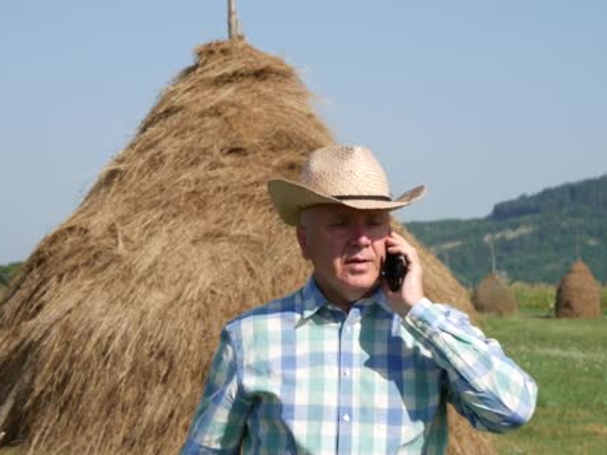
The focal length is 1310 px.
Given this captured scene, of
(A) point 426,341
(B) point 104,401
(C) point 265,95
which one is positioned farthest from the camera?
(C) point 265,95

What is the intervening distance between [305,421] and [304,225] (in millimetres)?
538

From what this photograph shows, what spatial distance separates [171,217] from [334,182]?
533cm

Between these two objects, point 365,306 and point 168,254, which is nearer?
point 365,306

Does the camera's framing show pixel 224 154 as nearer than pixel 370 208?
No

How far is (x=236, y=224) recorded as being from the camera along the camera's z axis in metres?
8.49

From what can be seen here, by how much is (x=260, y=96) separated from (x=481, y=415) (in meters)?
6.31

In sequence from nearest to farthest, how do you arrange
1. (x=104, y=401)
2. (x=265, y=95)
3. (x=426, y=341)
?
(x=426, y=341) < (x=104, y=401) < (x=265, y=95)

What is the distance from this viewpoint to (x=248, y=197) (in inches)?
342

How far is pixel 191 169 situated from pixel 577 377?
8888 mm

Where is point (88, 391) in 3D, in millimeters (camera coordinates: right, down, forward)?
(-1292, 988, 7888)

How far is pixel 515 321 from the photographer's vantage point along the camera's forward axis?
35525 millimetres

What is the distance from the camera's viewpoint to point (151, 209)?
8.74 meters

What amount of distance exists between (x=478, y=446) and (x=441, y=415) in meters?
5.00

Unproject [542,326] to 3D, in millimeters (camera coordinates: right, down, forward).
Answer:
(5918, 2456, 32303)

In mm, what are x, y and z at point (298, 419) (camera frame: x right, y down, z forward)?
(-12, 477, 3245)

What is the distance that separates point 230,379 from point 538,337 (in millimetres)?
23800

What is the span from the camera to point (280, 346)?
3.31 metres

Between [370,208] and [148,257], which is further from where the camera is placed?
[148,257]

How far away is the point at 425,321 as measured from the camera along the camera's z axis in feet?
10.3

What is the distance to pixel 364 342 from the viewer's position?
3.28m

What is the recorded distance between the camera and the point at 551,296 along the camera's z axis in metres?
52.8

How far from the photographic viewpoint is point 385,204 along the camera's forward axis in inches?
131
